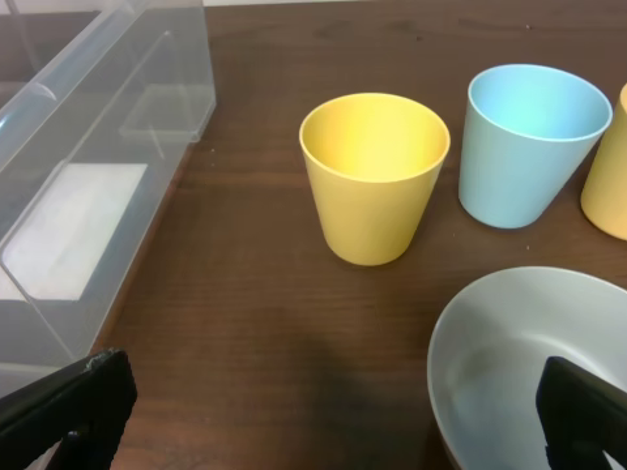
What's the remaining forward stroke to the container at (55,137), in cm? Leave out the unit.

9.6

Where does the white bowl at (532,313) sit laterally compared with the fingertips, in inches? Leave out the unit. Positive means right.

4.1

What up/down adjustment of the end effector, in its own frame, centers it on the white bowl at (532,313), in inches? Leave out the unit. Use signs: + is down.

2.2

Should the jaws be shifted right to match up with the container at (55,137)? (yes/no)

no

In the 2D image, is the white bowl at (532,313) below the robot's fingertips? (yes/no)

no

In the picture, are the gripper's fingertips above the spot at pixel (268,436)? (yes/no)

yes

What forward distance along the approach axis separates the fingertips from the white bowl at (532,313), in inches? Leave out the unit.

4.3

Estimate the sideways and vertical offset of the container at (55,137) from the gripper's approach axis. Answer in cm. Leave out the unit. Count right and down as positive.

(-11.0, -3.6)

